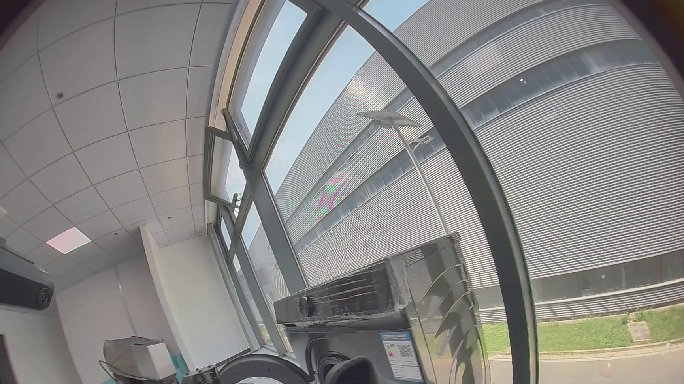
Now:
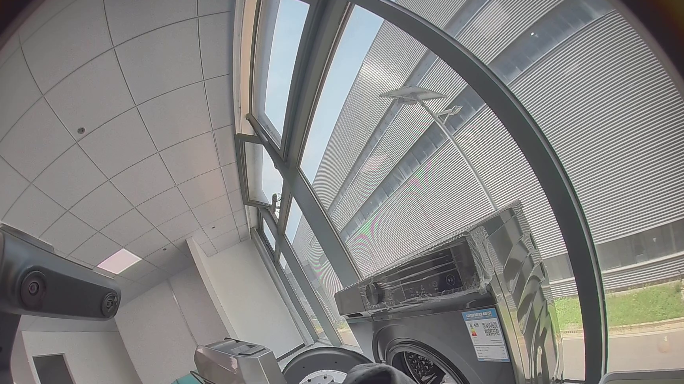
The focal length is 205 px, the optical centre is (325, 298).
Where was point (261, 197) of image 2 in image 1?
[223, 194]
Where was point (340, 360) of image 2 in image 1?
[274, 368]
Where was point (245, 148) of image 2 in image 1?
[214, 143]
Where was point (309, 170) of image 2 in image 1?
[275, 175]
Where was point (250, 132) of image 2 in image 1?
[223, 127]
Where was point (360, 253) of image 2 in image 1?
[314, 264]
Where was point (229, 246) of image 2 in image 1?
[183, 239]
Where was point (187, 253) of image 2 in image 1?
[139, 241]
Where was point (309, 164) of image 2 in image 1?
[279, 168]
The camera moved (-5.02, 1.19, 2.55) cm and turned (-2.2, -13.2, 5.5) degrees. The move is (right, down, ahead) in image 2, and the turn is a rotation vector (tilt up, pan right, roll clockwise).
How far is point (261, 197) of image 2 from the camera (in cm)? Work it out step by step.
In image 1: (223, 194)
Lens distortion: too large to triangulate
Depth by eye ~ 314.6 cm
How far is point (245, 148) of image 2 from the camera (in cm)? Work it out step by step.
In image 1: (214, 143)
Lens distortion: too large to triangulate
Depth by eye ~ 202.8 cm
